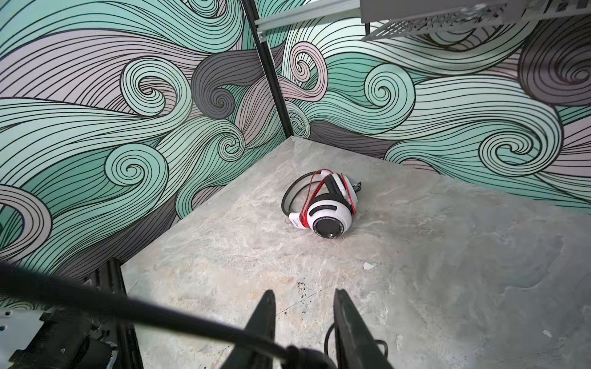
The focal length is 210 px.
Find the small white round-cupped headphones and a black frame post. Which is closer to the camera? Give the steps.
Small white round-cupped headphones: at (327, 213), depth: about 42.7 cm
Black frame post: at (271, 73), depth: about 80.1 cm
Depths: 42.7 < 80.1
Closer to the camera: small white round-cupped headphones
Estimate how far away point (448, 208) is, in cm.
46.3
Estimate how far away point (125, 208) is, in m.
0.617
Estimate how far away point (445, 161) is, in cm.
53.4
